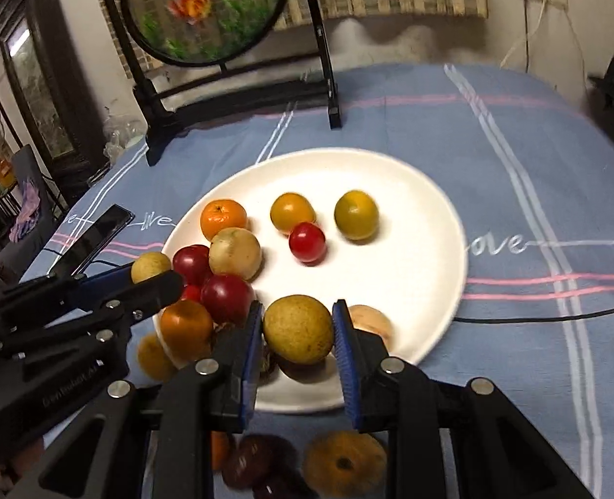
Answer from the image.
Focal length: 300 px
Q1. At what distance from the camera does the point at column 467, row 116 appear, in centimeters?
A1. 33.8 cm

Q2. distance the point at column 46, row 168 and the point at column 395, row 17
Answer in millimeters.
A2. 2117 mm

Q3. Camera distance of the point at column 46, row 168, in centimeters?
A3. 136.2 cm

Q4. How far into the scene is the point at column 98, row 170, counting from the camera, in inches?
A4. 45.9 in

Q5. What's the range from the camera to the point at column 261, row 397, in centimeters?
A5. 16.1 cm

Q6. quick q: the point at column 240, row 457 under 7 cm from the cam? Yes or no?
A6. No

